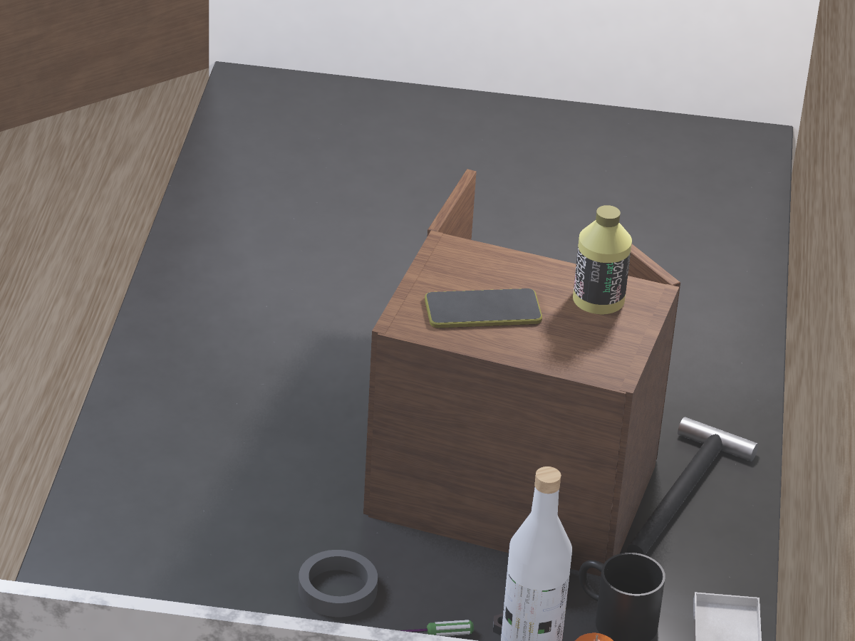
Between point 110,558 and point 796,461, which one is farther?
point 796,461

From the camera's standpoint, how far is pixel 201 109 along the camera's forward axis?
4.250m

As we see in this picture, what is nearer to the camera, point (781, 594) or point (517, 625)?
point (517, 625)

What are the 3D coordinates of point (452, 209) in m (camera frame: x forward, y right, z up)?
(3.517, 0.034, 0.150)

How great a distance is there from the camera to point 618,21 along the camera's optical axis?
4.229 m

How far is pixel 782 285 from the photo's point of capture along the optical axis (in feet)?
12.910

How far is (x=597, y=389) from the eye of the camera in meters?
3.216

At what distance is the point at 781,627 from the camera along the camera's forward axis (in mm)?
4503

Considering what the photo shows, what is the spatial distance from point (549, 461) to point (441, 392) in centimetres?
16.3

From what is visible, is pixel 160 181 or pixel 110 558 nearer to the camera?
pixel 110 558

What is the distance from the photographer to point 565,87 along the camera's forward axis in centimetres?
431.6

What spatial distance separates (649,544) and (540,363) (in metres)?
0.331

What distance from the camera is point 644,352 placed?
3.275m

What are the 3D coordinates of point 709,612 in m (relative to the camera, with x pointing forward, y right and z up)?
(3.340, 0.362, -0.375)

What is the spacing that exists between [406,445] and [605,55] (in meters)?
1.129

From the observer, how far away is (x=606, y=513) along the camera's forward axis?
3.324m

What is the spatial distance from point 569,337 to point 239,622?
0.635 metres

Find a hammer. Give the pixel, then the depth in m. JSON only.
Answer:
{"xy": [690, 476], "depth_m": 3.523}
